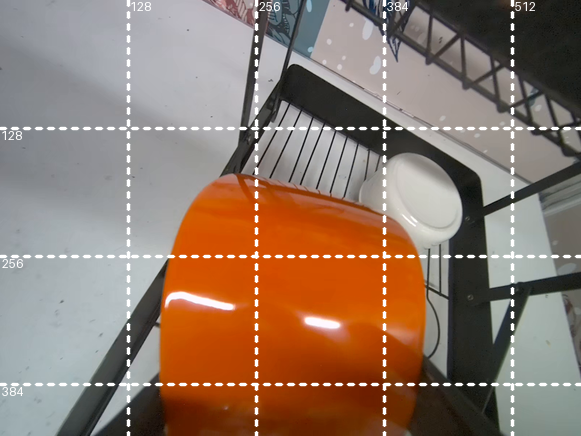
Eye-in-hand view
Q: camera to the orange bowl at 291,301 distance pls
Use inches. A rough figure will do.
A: ~3 in.
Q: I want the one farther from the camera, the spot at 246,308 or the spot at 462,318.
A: The spot at 462,318.
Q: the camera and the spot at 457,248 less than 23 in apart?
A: Yep.
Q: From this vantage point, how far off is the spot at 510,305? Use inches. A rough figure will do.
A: ~8 in.
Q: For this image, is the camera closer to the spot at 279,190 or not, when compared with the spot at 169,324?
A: Nope.
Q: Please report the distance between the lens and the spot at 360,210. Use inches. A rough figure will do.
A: ~4 in.
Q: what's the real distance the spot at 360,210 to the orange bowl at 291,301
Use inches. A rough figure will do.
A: ~2 in.
